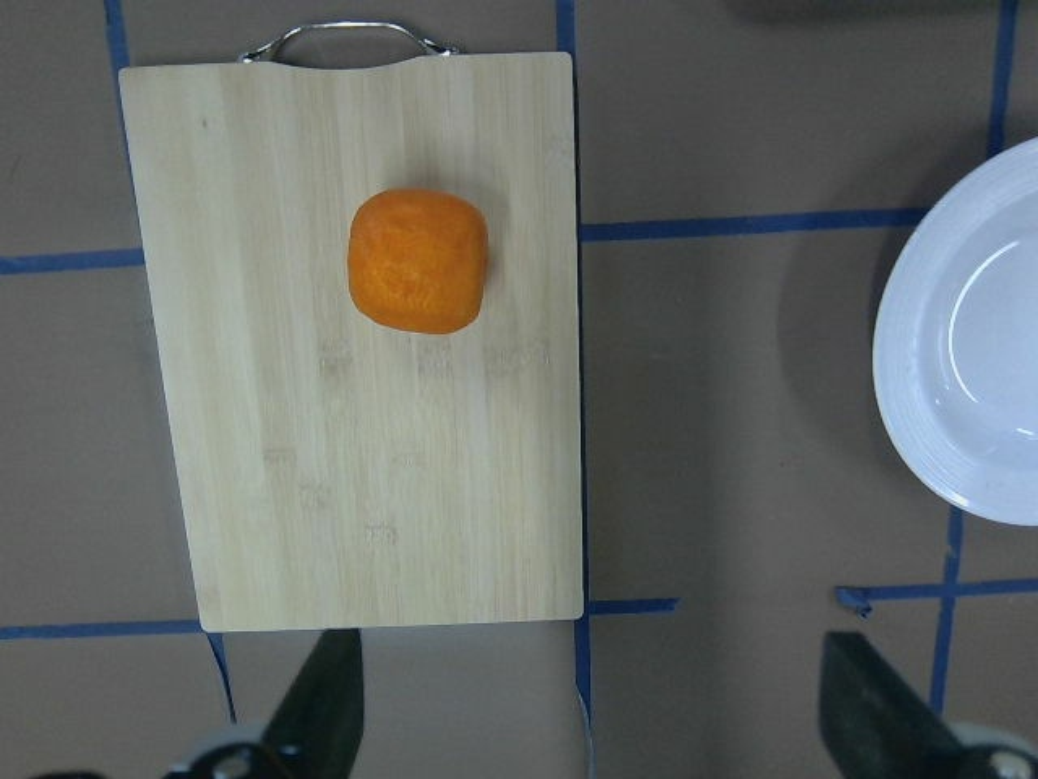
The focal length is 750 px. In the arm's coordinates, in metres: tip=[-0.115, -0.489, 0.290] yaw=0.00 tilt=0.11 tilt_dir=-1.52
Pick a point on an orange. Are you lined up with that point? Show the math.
Orange: at (416, 258)
Where the gripper would land: (543, 379)
Error right in the picture ≈ -0.061 m
Error up in the picture ≈ 0.075 m
Picture right, in the arm's axes = (cos(yaw), sin(yaw)) = (cos(0.00), sin(0.00)) = (1.000, 0.000)
Picture up, in the arm's axes = (-sin(yaw), cos(yaw)) = (0.000, 1.000)
Move = error right × picture right + error up × picture up = -0.061 × (1.000, 0.000) + 0.075 × (0.000, 1.000) = (-0.061, 0.075) m
New position = tip + move = (-0.115, -0.489) + (-0.061, 0.075) = (-0.176, -0.414) m
Distance to move = √((-0.061)² + 0.075²) = 0.097 m
Lined up (within 0.02 m)? 0.097 ≥ 0.02, so no
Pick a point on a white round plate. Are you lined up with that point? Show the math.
White round plate: at (957, 325)
Where the gripper would land: (543, 379)
Error right in the picture ≈ 0.241 m
Error up in the picture ≈ 0.028 m
Picture right, in the arm's axes = (cos(yaw), sin(yaw)) = (cos(0.00), sin(0.00)) = (1.000, 0.000)
Picture up, in the arm's axes = (-sin(yaw), cos(yaw)) = (0.000, 1.000)
Move = error right × picture right + error up × picture up = 0.241 × (1.000, 0.000) + 0.028 × (0.000, 1.000) = (0.241, 0.028) m
New position = tip + move = (-0.115, -0.489) + (0.241, 0.028) = (0.126, -0.461) m
Distance to move = √(0.241² + 0.028²) = 0.243 m
Lined up (within 0.02 m)? 0.243 ≥ 0.02, so no
